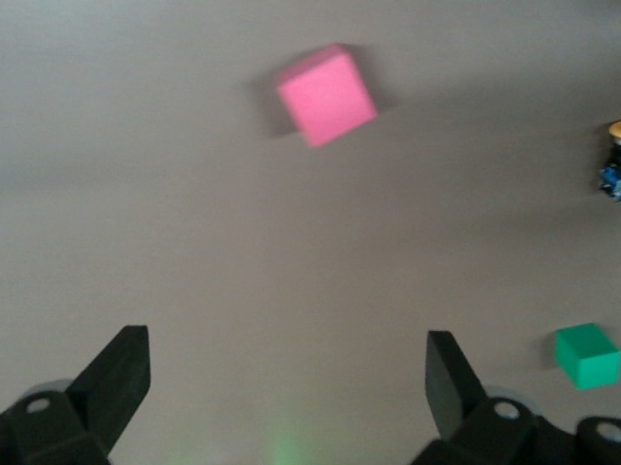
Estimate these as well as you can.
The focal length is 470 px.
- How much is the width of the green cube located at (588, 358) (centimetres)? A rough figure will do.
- Something like 7 centimetres.
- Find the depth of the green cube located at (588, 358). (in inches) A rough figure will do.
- Approximately 21 inches.
